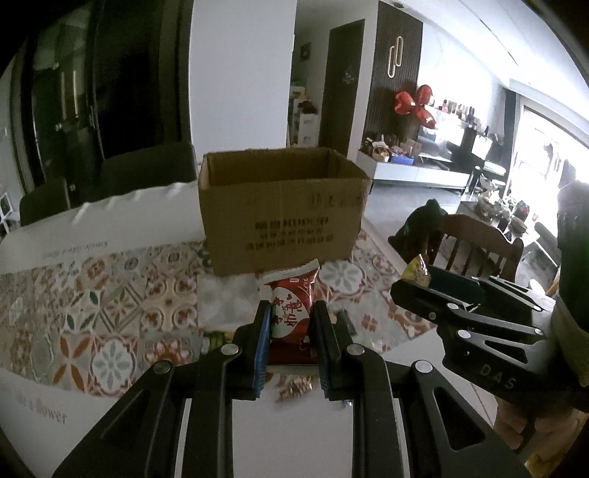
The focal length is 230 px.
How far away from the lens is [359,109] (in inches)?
83.56

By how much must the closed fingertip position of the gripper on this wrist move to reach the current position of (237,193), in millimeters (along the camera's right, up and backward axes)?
(-63, 101, -122)

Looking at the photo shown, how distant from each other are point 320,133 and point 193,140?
8.271 ft

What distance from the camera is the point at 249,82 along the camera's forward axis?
3.335 feet

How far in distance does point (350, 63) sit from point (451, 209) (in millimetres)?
2235

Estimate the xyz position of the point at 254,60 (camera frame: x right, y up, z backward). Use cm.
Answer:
(-20.8, 106.7, -93.2)

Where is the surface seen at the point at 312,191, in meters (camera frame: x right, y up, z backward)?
(0.025, 0.073, -0.275)

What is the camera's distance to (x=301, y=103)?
3153mm

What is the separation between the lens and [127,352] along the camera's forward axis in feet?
0.72

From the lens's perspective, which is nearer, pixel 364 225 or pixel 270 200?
pixel 270 200

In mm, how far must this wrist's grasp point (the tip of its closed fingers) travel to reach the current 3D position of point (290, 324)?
25

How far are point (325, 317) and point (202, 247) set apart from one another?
0.34m

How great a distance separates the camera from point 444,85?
1.84m

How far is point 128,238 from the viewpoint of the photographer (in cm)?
39.2

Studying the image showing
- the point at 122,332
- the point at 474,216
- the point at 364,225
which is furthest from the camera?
the point at 474,216

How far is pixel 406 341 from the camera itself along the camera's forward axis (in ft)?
0.88

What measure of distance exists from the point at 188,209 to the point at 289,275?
1.462 ft

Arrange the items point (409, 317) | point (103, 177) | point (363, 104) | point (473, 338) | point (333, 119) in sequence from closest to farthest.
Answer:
point (473, 338), point (409, 317), point (103, 177), point (363, 104), point (333, 119)

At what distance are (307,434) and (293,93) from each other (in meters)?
4.22

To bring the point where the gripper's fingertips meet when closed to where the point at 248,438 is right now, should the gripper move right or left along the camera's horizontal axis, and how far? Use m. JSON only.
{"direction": "left", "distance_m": 0.044}

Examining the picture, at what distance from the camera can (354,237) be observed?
13.86 inches

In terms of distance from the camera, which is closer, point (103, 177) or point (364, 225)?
point (364, 225)

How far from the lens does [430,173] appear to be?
7.485 feet

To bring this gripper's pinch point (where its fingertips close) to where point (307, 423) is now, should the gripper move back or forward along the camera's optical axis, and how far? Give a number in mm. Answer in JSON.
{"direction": "forward", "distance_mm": 58}

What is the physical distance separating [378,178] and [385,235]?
76.3 centimetres

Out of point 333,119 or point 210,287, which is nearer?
point 210,287

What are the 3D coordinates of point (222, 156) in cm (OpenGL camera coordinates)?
(-11.7, 15.7, -34.7)
